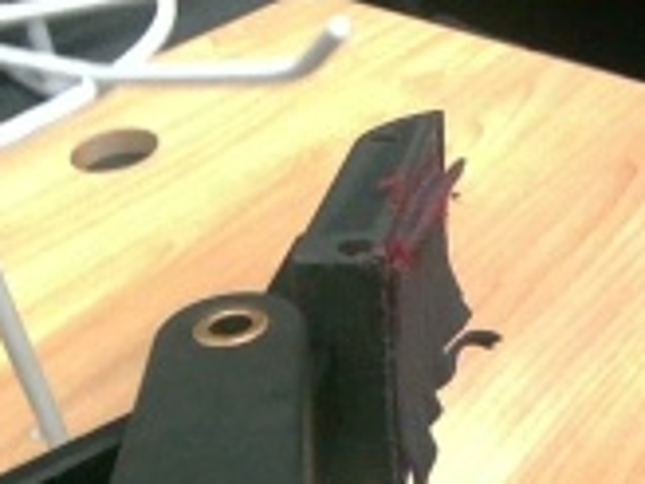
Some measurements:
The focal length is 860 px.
closer one (point [355, 399], point [615, 328]):
point [355, 399]
closer to camera (point [72, 391] vs point [599, 482]):
point [599, 482]
point [599, 482] distance from point [379, 253]:
27.0 centimeters
point [155, 281] distance from lens:
44.3 centimeters
nearest to cam (point [379, 253]|point [611, 297]):
point [379, 253]
point [155, 281] to point [615, 328] dist:
22.0 centimeters
